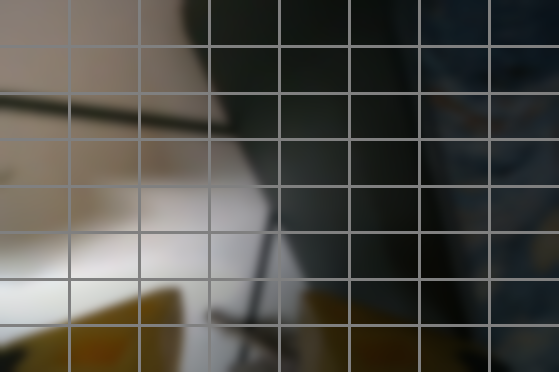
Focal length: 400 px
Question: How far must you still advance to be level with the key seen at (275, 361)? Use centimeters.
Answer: 3.2cm

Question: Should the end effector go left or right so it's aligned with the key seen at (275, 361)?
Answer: Right

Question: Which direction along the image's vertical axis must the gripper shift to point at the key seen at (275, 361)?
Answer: Down

